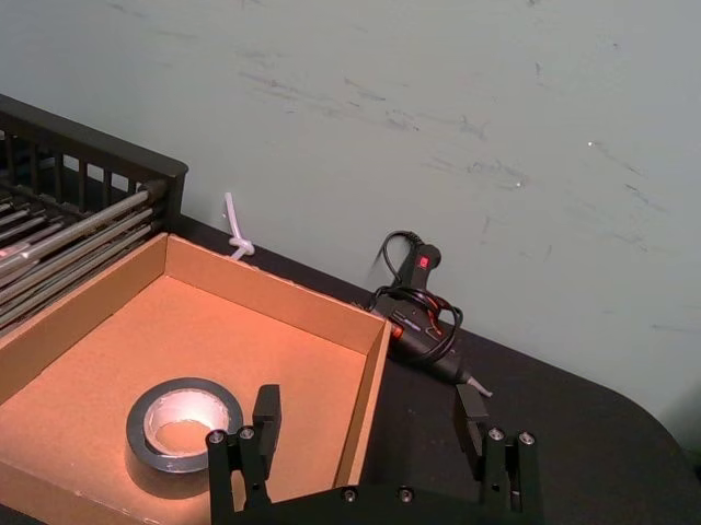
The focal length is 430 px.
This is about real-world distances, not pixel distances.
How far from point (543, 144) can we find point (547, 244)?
89mm

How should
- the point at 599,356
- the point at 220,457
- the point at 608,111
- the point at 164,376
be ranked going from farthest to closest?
1. the point at 599,356
2. the point at 608,111
3. the point at 164,376
4. the point at 220,457

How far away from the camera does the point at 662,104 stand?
0.322m

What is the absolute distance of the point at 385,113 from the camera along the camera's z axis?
1.209 ft

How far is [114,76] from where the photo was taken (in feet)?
1.358

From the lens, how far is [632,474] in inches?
13.27

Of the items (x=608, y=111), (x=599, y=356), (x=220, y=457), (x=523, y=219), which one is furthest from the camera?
(x=599, y=356)

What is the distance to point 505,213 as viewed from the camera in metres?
0.383

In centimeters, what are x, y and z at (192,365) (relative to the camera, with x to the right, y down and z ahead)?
(-11.0, 6.6, 29.4)

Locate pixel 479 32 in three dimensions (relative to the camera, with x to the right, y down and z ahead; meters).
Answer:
(0.097, -0.182, 0.328)

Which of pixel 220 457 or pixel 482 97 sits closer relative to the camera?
pixel 220 457

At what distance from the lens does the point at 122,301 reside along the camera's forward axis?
315mm

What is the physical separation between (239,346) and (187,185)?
0.680 ft

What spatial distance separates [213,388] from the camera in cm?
25.0

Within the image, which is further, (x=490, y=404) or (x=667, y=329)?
(x=667, y=329)

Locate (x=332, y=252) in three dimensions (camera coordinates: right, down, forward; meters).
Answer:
(-0.021, -0.017, 0.437)

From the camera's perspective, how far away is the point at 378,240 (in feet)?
1.381

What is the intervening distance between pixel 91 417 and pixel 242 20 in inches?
12.78

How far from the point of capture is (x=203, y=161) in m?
0.429

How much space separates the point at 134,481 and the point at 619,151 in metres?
0.403

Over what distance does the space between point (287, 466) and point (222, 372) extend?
8.1cm

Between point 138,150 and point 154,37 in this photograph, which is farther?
point 154,37

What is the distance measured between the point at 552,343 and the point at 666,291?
4.27 inches
